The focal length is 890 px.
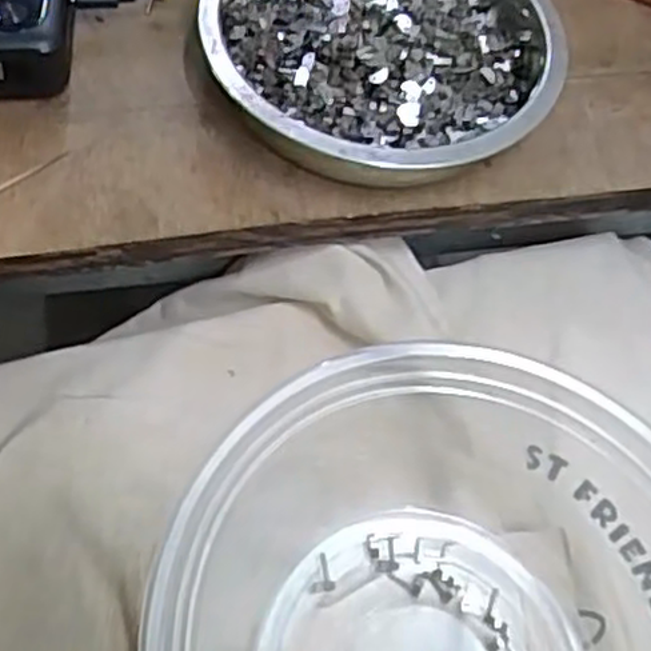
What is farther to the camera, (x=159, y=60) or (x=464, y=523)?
(x=159, y=60)

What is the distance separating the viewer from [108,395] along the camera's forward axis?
0.910 ft

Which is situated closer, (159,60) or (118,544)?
(118,544)

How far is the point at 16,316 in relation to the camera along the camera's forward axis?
343 millimetres

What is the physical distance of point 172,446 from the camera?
0.885 feet

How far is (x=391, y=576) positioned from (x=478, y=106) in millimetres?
150

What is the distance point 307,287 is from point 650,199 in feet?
0.407

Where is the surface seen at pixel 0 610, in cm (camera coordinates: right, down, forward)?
(-8.5, 7.2, 24.4)

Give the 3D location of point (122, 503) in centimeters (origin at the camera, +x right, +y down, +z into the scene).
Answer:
(-5.7, 4.8, 25.9)

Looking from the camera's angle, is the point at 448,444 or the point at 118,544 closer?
the point at 118,544

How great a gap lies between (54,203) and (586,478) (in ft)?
0.612

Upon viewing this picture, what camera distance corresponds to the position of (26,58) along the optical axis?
0.275 meters

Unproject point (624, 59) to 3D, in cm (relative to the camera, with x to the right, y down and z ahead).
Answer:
(11.4, -10.2, 33.5)

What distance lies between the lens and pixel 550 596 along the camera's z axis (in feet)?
0.887

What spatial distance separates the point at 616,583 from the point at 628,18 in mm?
209

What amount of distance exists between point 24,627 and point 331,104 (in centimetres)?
17.1

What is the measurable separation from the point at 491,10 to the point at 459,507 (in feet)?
0.597

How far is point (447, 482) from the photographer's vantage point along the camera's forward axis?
278 mm

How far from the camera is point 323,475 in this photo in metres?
0.278

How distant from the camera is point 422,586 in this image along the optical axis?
0.874ft

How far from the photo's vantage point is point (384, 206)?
11.37 inches
